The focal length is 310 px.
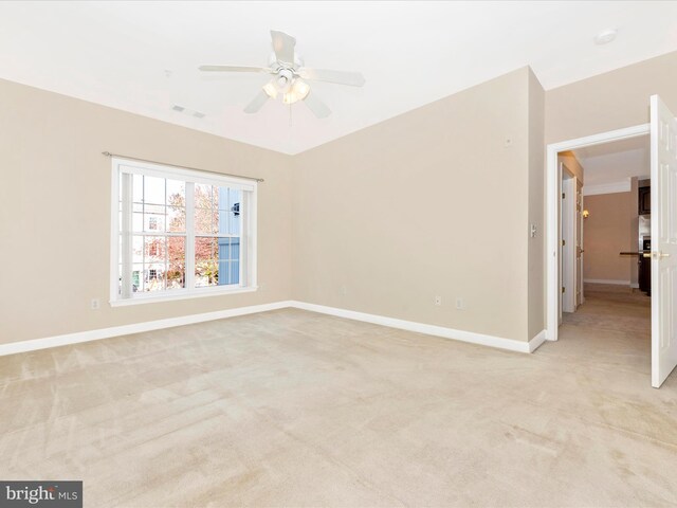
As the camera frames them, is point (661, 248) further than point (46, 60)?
No

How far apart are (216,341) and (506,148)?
383cm

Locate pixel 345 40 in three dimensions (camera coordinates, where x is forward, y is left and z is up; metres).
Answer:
(2.62, -0.06, 1.80)

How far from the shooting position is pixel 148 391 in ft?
7.61

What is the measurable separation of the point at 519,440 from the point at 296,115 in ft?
13.2

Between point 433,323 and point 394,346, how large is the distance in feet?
2.36

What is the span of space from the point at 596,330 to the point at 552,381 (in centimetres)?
211

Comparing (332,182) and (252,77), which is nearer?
(252,77)

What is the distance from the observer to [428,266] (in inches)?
152

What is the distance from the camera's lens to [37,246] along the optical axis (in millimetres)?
3348

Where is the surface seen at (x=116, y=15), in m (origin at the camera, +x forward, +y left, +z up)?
(2.35, 1.68, 1.81)

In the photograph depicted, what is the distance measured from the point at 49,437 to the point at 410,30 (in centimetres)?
368

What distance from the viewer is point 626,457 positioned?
1557mm

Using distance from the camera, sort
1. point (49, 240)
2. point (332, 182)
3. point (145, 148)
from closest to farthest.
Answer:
1. point (49, 240)
2. point (145, 148)
3. point (332, 182)

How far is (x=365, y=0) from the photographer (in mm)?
2201

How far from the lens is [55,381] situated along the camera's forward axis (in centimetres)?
249

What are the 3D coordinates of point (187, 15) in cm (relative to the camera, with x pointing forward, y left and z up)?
(234, 114, 180)

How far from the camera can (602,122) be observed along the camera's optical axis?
10.3 ft

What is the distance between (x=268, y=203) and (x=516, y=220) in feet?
12.7

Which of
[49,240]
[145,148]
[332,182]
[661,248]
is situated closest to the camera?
[661,248]

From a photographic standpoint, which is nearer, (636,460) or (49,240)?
(636,460)

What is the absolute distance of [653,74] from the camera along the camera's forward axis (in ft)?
9.44

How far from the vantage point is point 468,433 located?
5.79 feet
